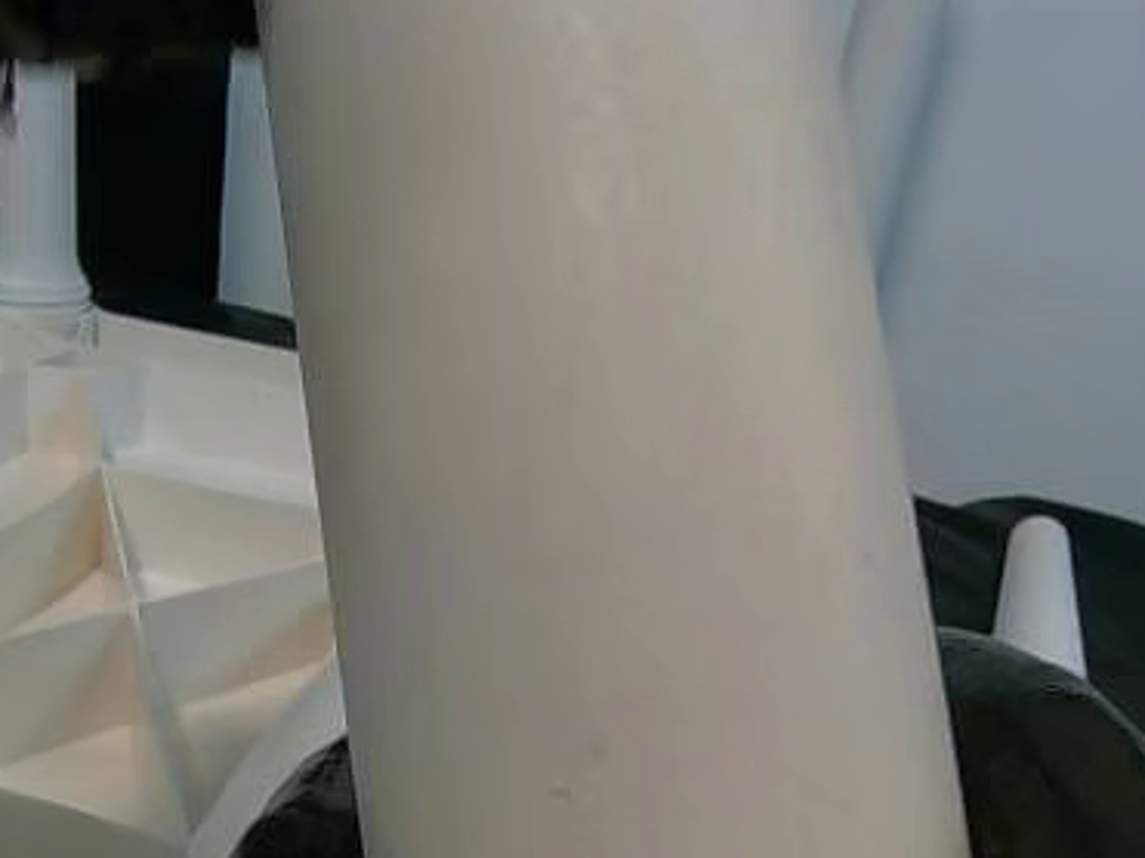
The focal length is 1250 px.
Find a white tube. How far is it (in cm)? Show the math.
Location: (665, 831)
Endpoints: (340, 630), (914, 551)
Apparent span = sqrt((914 - 340)^2 + (630 - 551)^2) = 579 px
Physical span ≈ 3.1 cm
Depth = focal length * physical span / apparent span = 1250 * 3.1 / 579 = 6.7 cm
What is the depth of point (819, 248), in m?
0.066
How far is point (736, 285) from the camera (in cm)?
6.3
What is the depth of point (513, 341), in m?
0.062
